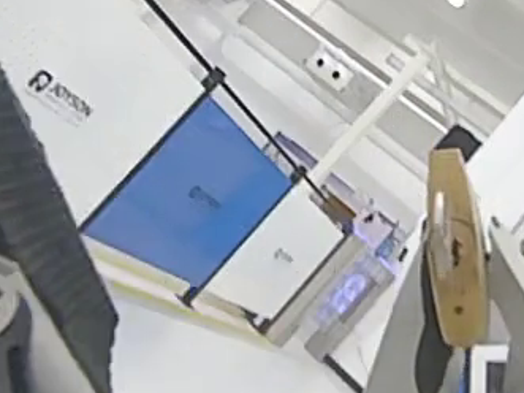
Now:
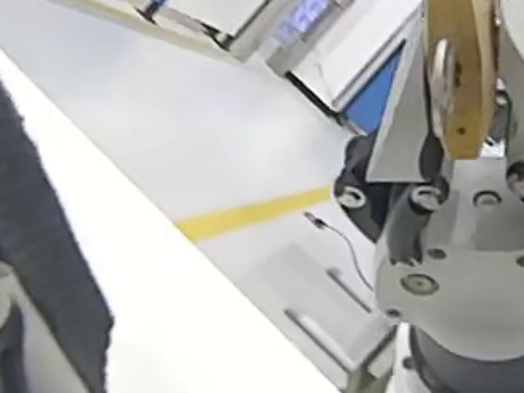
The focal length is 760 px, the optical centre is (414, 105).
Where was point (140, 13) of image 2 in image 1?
[179, 299]
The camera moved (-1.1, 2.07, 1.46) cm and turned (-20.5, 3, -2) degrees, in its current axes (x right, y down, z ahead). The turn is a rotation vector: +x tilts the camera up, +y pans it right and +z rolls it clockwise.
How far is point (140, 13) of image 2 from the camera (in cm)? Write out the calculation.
In image 1: (179, 299)
Lens distortion: small
Corrected for the turn = (179, 299) rotated by (20.5, -3, 2) degrees = (139, 15)
Shift in y = 15 - 13 = 2 px, too small to triangulate
Estimated depth ≈ 447.8 cm
